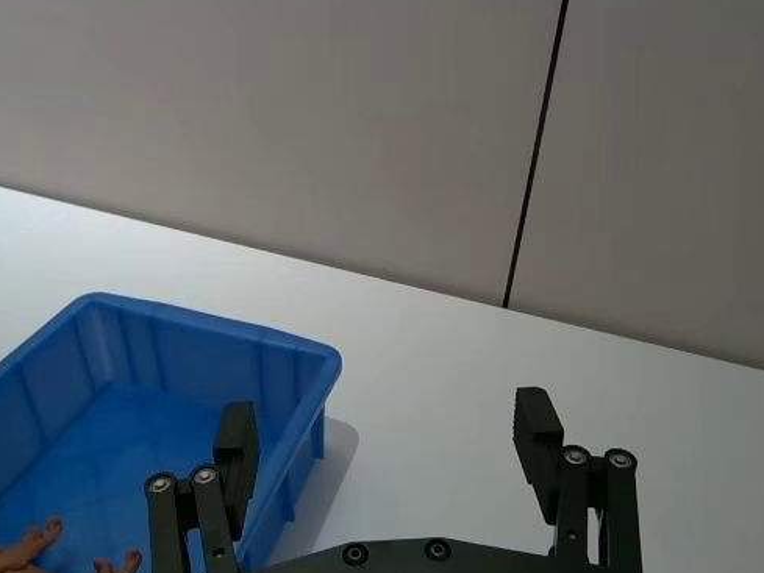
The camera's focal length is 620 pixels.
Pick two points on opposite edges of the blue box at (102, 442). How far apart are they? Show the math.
Actual span ≈ 15.4 cm
Edges: (92, 294), (110, 557)
Span in the image = √((110 - 92)² + (557 - 294)²) = 264 px
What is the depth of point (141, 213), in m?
0.615
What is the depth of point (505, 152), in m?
0.467
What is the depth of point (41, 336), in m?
0.352
